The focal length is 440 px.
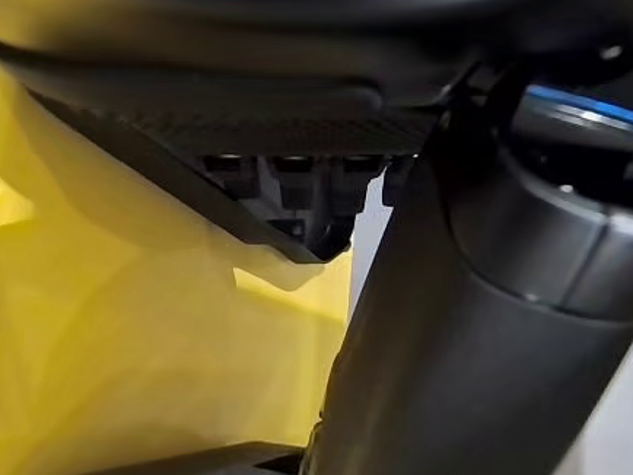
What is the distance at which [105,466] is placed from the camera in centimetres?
15.3

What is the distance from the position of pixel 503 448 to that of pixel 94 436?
13.9 centimetres

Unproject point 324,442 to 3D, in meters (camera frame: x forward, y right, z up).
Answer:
(0.083, 0.001, -0.039)

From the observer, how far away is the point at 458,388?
0.061m

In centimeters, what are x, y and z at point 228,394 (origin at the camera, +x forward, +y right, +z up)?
(22.4, -4.5, -8.1)

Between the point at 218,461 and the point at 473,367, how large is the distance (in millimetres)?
165

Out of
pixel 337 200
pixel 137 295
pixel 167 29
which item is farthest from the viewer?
pixel 137 295

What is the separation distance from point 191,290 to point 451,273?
6.37 inches

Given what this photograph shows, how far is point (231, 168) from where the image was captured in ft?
0.357

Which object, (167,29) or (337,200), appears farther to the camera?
(337,200)

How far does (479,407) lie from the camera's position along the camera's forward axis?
0.201 feet

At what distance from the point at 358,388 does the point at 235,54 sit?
54 mm

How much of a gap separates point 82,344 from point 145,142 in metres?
0.070

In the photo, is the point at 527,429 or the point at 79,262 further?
the point at 79,262

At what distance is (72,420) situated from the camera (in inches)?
5.60

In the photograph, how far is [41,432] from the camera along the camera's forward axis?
0.132m

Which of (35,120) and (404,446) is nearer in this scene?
(404,446)

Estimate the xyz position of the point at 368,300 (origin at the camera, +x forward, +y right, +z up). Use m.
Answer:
(0.073, 0.009, -0.011)

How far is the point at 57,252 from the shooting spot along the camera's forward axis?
0.458 ft

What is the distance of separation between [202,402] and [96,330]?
73 millimetres

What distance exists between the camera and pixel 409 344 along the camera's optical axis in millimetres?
64

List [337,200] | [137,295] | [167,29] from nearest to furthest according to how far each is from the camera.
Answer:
1. [167,29]
2. [337,200]
3. [137,295]

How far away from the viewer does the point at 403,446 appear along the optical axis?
0.224ft
